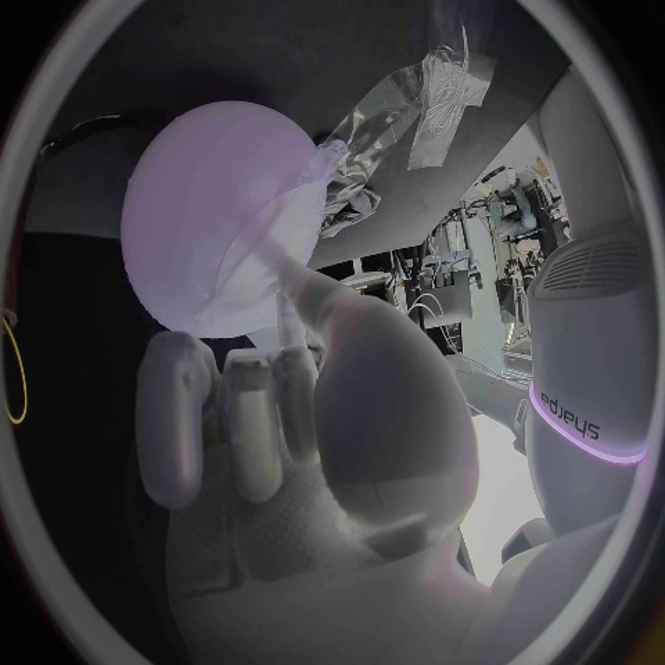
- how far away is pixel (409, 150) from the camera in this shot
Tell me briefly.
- Pixel (409, 150) lies at roughly 8.0 inches from the camera.
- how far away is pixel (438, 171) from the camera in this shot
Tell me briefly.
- Pixel (438, 171) lies at roughly 9.7 inches from the camera.
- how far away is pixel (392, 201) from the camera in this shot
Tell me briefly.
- Pixel (392, 201) lies at roughly 13.4 inches from the camera.
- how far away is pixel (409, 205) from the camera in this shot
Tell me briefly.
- Pixel (409, 205) lies at roughly 14.3 inches from the camera.
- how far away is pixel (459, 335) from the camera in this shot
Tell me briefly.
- Pixel (459, 335) lies at roughly 103.3 inches from the camera.
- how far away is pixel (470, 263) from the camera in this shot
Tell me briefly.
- Pixel (470, 263) lies at roughly 47.5 inches from the camera.
